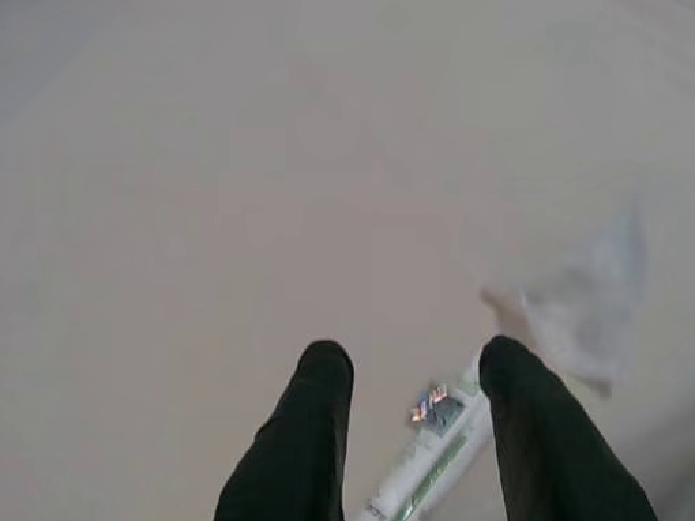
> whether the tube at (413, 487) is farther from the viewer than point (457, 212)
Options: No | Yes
No
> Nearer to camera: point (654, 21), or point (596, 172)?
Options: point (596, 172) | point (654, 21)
point (596, 172)
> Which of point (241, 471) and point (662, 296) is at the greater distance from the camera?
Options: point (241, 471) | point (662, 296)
point (662, 296)
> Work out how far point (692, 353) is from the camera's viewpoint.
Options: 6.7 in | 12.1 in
12.1 in
